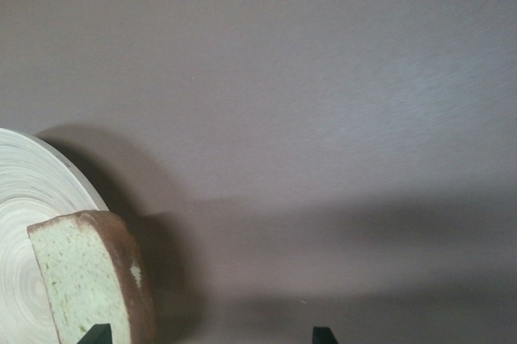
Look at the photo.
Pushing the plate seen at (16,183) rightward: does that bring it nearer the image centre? yes
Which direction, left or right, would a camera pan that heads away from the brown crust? right
